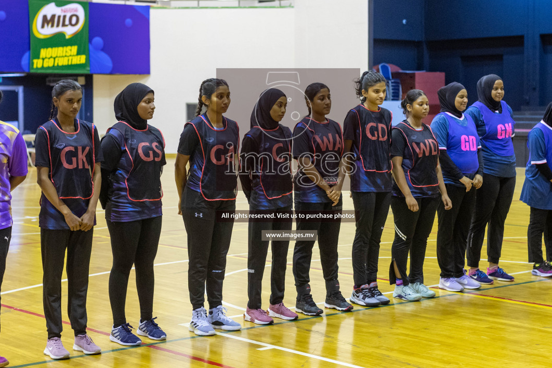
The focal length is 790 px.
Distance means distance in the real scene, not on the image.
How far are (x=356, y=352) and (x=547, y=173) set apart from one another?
10.9 feet

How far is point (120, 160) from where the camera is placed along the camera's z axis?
5.22 meters

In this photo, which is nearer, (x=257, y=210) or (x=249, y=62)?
(x=257, y=210)

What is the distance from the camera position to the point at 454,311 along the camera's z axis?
6.30 m

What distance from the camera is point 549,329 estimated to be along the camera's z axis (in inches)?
225

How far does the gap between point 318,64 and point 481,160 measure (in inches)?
711

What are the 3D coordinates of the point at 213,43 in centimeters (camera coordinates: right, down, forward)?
(-202, -458, 2549)

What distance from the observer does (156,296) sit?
6949mm

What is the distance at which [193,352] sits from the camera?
17.0 ft

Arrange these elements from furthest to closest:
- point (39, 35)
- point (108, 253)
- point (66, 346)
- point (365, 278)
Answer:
point (39, 35) > point (108, 253) > point (365, 278) > point (66, 346)

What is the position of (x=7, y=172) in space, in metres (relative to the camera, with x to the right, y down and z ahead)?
(-1.61, -0.07, 4.75)

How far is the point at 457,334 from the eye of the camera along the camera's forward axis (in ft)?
18.3

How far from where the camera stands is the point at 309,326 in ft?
19.1

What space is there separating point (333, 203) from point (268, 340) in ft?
3.86

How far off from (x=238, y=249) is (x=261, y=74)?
16.0 m

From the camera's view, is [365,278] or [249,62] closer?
[365,278]

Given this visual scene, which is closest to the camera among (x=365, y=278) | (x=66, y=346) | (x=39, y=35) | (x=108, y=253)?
(x=66, y=346)

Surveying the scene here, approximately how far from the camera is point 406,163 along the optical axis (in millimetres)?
6576

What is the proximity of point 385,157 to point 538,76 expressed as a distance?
18.7m

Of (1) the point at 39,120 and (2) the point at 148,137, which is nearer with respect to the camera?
(2) the point at 148,137

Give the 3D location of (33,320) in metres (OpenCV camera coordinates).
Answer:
(-1.84, 1.03, 6.04)

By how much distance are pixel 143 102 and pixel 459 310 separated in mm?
3023

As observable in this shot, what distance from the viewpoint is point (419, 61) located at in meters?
25.9
